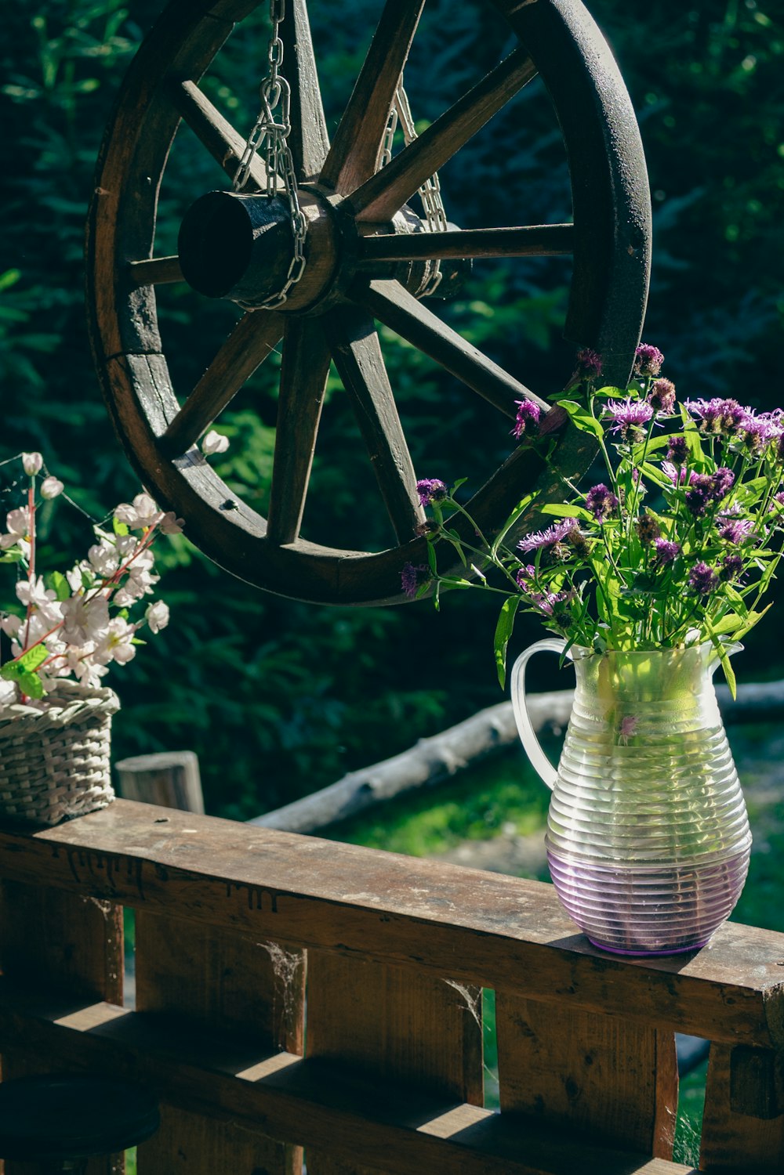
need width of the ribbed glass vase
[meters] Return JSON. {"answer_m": 0.16}
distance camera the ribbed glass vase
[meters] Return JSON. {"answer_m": 1.64}
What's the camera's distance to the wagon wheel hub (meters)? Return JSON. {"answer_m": 1.83}
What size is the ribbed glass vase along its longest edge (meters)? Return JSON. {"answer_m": 0.25}
